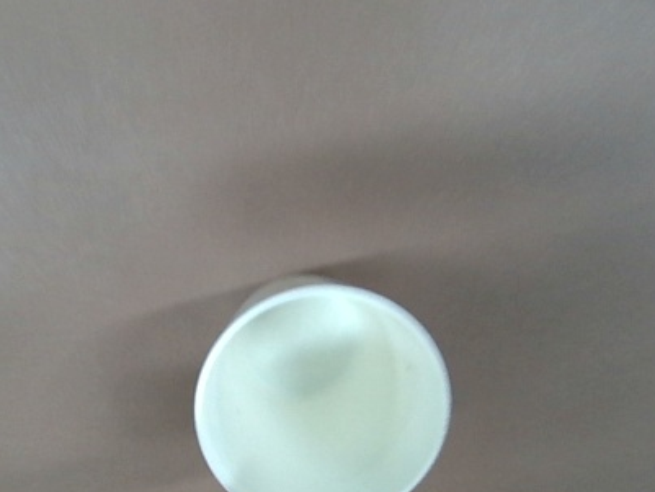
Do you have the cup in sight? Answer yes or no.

yes

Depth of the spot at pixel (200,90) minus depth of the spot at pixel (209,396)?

5.7 cm

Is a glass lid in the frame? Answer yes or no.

no

